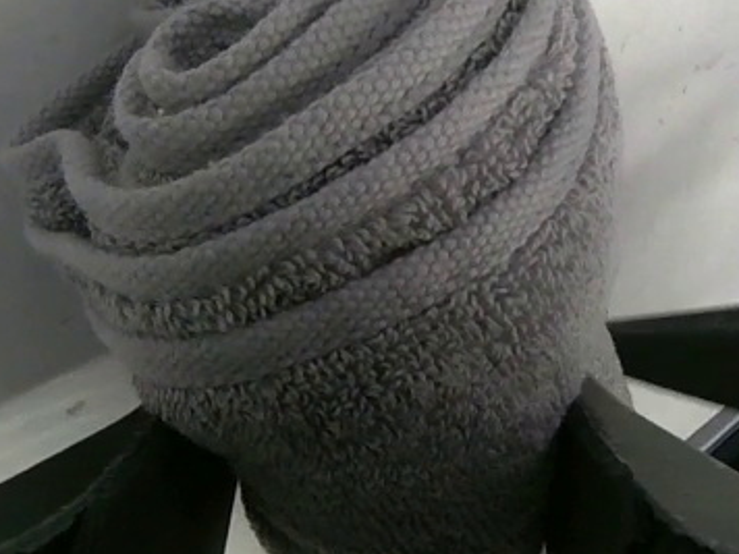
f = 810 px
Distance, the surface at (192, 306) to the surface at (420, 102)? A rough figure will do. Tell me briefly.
Around 4 centimeters.

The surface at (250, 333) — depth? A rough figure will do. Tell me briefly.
I'd estimate 10 centimeters.

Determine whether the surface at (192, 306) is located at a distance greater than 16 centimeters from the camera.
no

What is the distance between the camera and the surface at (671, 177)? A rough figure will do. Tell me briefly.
It's about 27 centimeters away.

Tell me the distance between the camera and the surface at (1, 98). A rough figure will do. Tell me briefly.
About 13 centimeters from the camera.

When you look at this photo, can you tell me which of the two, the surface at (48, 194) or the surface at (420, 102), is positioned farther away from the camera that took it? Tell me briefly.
The surface at (48, 194) is the more distant one.

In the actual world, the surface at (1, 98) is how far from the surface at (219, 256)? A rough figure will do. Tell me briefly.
Roughly 6 centimeters in a straight line.

